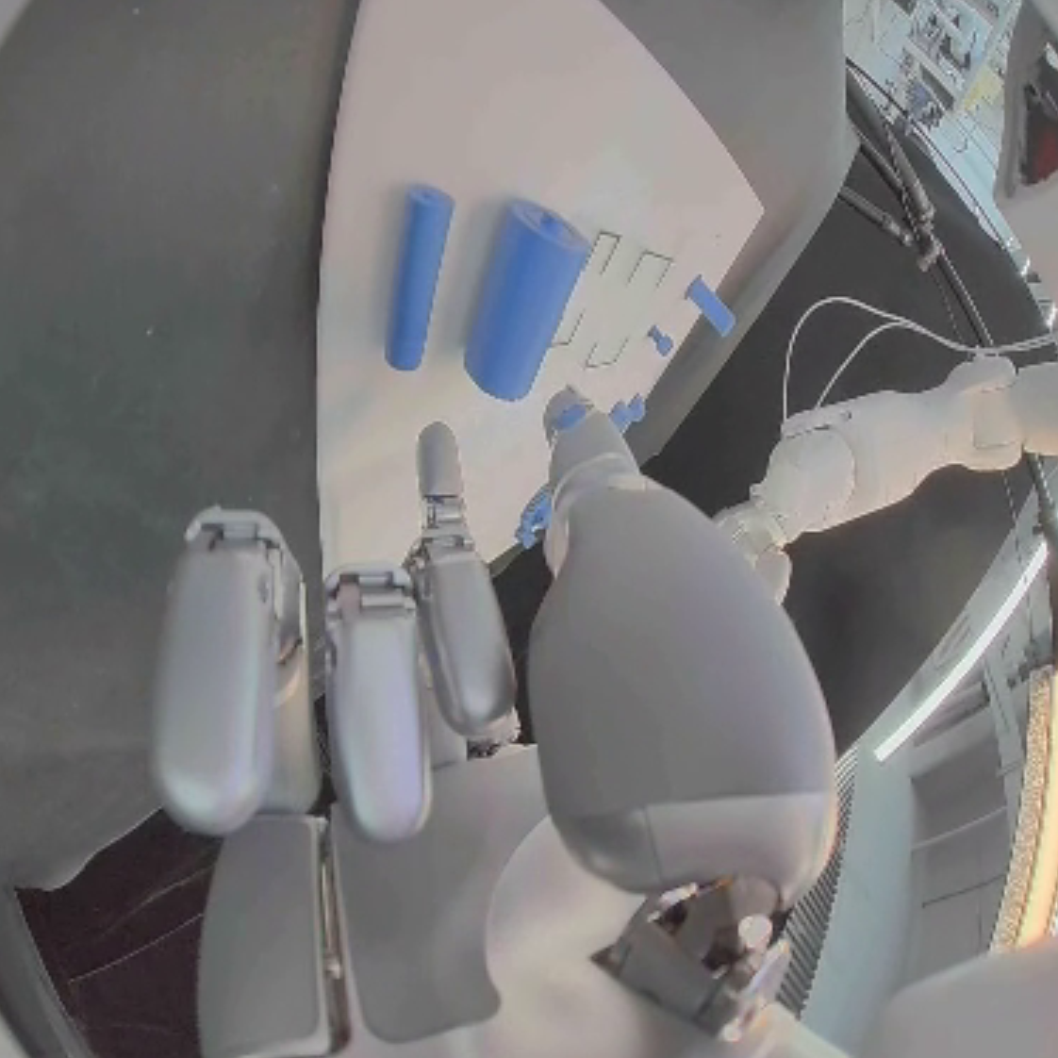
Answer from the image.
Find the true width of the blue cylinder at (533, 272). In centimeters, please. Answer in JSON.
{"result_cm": 3.1}
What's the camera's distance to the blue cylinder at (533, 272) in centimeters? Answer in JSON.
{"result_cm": 11.9}
